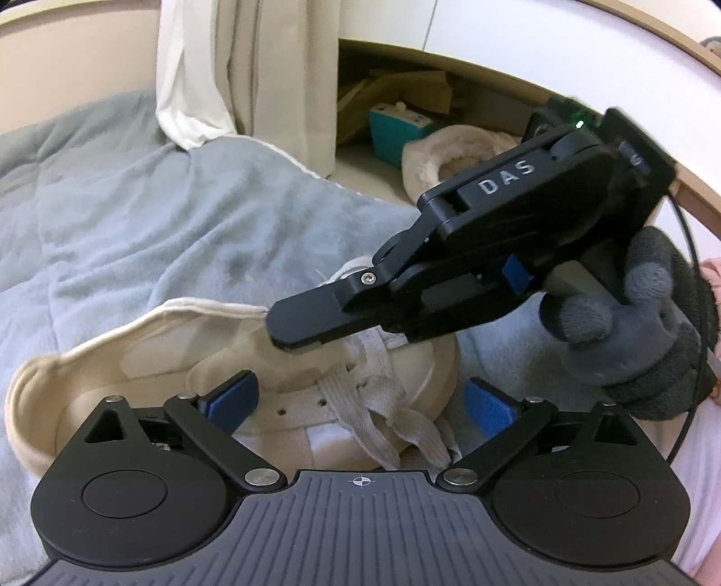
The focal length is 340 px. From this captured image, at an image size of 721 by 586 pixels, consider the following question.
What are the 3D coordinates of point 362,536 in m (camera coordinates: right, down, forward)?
(0.000, 0.038, 0.045)

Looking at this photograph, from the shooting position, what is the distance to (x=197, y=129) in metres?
0.516

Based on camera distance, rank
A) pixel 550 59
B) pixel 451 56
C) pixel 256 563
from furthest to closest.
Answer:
pixel 451 56
pixel 550 59
pixel 256 563

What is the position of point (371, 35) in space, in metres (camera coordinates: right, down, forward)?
(0.019, -0.414, 0.405)

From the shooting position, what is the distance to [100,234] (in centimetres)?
35.0

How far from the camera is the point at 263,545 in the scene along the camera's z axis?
0.040 m

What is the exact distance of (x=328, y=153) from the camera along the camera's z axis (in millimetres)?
613

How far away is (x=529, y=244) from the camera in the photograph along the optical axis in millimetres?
114

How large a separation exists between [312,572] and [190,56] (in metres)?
0.665

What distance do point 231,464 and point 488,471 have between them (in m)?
0.057

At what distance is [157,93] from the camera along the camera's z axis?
47.0 centimetres

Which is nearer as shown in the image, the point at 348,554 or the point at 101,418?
the point at 348,554

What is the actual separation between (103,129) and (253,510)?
740mm

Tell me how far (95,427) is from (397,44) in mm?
525

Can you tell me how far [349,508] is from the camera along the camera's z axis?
5.2 cm

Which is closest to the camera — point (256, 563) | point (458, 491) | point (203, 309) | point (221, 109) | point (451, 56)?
point (256, 563)

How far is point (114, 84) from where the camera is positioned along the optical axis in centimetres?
41.8

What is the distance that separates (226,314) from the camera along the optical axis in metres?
0.156

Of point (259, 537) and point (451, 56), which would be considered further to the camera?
point (451, 56)

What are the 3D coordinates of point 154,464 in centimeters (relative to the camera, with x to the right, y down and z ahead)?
(-4.5, 3.6, 5.7)

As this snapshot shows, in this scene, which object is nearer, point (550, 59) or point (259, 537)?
point (259, 537)

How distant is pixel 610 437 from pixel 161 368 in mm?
185

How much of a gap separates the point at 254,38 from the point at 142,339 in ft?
2.001
